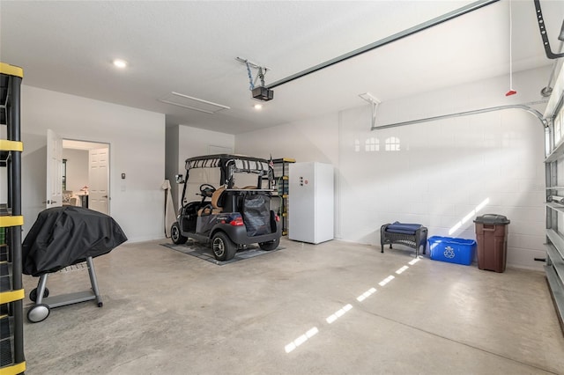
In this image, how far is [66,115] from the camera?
505cm

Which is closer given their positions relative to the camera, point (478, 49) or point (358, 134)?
point (478, 49)

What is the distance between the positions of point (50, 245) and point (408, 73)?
4.84 m

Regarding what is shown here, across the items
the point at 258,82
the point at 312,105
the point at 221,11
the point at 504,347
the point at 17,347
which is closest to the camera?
the point at 17,347

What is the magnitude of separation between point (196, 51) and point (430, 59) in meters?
3.12

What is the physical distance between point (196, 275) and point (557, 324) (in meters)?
3.78

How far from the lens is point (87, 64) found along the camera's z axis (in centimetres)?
379

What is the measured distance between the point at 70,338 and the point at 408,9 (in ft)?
13.7

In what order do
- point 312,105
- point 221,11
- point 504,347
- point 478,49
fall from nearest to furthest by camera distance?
1. point 504,347
2. point 221,11
3. point 478,49
4. point 312,105

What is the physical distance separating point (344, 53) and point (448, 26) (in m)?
1.16

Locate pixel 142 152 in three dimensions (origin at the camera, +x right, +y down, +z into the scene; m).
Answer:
(-3.16, -0.79, 6.08)

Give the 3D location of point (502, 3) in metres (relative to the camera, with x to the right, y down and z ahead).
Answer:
(2.14, -1.78, 2.60)

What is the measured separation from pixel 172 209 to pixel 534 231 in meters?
7.08

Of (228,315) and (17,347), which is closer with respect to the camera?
(17,347)

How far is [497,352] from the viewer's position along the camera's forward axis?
76.6 inches

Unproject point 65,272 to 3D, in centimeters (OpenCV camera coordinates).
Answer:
(-307, 121, 382)

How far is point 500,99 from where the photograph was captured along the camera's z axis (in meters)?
4.15

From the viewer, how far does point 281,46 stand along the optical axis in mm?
3277

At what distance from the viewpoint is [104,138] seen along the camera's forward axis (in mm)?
5512

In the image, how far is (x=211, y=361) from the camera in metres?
1.85

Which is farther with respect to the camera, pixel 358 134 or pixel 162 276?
pixel 358 134

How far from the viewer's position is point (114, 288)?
318 centimetres

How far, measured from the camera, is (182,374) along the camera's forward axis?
5.60 ft
